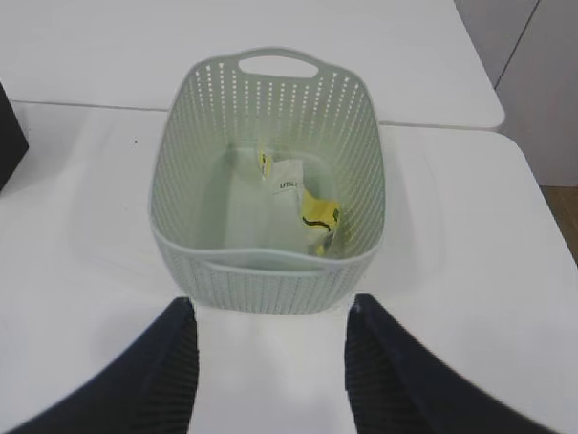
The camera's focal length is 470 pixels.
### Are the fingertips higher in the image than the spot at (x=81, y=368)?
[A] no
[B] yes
B

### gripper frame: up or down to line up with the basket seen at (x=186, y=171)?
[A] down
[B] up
A

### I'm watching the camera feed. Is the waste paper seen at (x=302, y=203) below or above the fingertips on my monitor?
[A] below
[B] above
B

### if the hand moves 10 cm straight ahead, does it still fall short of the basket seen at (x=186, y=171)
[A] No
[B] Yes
B

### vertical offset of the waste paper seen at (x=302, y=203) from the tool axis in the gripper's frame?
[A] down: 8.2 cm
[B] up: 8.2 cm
A

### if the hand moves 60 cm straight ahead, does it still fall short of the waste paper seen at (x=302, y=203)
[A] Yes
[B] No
B

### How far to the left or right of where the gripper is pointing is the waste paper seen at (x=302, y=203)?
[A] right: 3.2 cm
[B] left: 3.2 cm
A

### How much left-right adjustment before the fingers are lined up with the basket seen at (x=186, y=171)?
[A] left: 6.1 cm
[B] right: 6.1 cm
A

